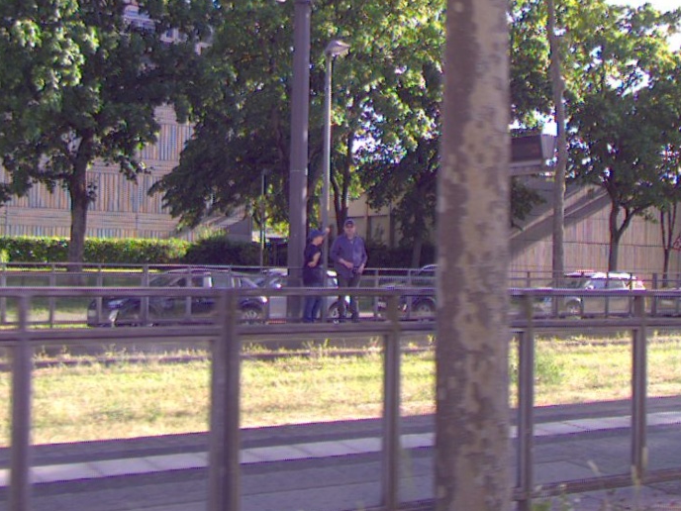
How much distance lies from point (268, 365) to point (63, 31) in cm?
1541

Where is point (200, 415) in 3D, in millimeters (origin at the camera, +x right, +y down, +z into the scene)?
(-1186, 1303, 8225)

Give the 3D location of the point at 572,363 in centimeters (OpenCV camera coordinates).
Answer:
(300, 134, 1277)

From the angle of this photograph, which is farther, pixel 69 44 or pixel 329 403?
pixel 69 44

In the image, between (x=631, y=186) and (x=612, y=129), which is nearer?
(x=612, y=129)

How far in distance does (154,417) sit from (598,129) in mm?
32052

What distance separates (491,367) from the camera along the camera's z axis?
3.13 metres

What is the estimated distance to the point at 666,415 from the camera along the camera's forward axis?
7.02 m

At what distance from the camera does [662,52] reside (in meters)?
41.1

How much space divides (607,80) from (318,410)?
34288 millimetres

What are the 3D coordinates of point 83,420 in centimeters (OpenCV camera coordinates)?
(-216, 133, 812)

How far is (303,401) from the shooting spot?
30.2 ft

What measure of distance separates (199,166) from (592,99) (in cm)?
1618

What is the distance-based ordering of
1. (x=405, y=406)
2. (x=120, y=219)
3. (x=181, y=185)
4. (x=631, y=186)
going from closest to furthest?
(x=405, y=406)
(x=181, y=185)
(x=631, y=186)
(x=120, y=219)

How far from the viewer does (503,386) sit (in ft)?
11.1

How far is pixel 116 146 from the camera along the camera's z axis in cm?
3392

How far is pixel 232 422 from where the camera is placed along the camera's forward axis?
7917 mm

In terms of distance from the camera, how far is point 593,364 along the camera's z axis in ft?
41.2

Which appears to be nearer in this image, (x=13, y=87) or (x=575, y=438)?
(x=575, y=438)

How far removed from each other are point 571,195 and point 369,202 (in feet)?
42.0

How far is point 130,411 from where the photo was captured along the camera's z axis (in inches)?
327

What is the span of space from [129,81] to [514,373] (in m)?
26.7

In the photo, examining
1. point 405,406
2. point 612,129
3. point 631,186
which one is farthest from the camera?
point 631,186
